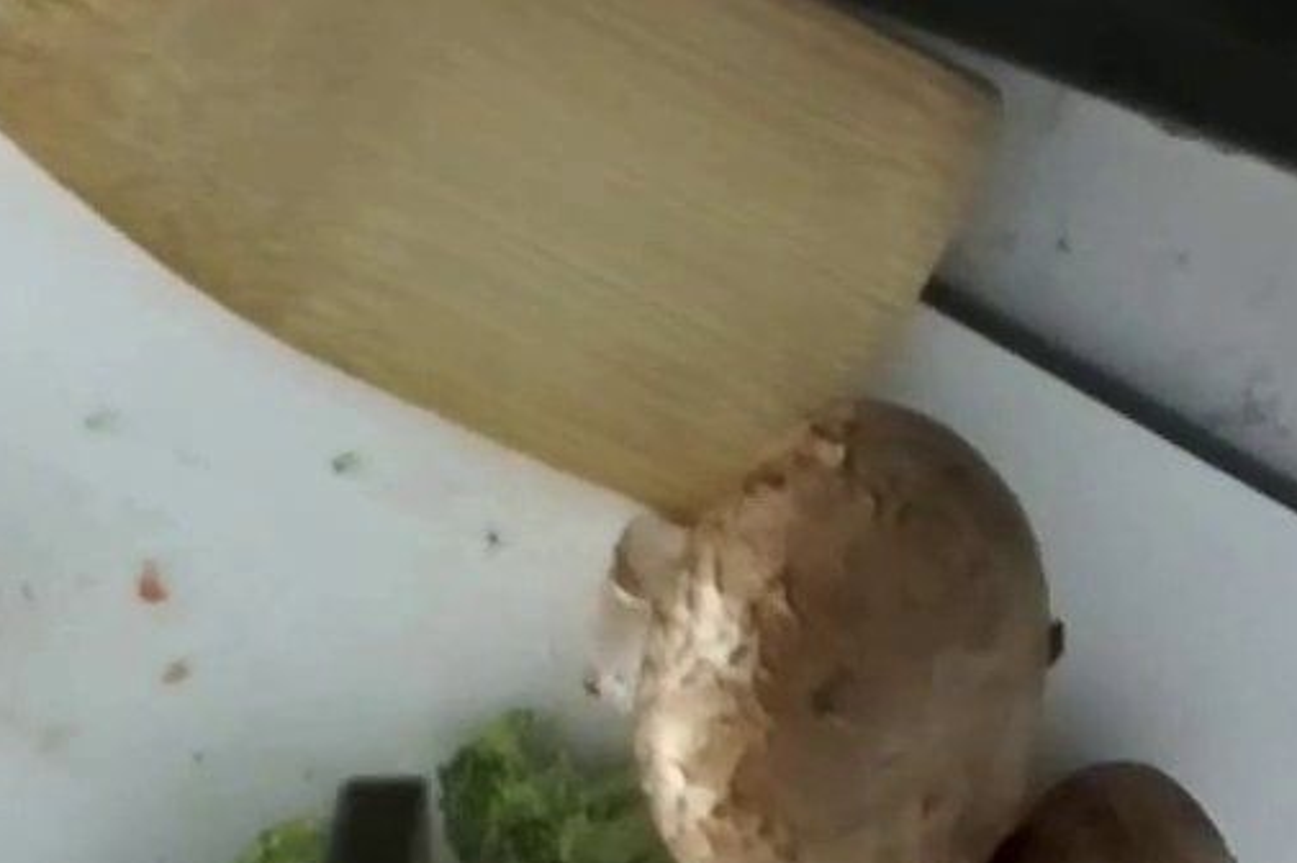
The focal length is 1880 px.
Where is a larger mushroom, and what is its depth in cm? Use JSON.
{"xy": [853, 599], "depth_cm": 18.7}
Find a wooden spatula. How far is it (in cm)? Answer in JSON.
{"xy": [512, 150], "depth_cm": 19.9}
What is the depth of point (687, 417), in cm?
21.5
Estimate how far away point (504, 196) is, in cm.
20.1
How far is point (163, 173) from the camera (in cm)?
19.5
